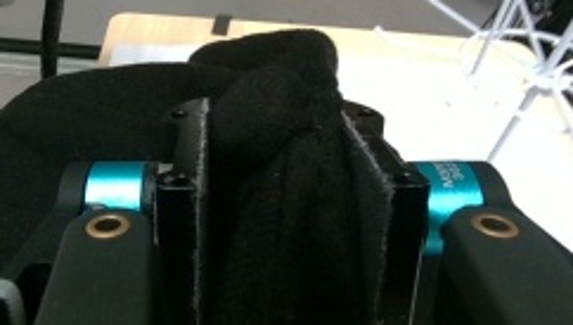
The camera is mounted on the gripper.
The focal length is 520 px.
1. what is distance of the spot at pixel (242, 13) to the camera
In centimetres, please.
The spot at pixel (242, 13) sits about 181.1 cm away.
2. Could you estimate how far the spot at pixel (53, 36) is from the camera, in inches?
21.2 in, roughly.
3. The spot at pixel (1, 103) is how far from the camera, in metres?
About 1.358 m from the camera.
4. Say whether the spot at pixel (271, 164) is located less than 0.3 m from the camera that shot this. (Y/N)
Y
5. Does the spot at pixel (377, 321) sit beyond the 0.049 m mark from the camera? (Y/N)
Y
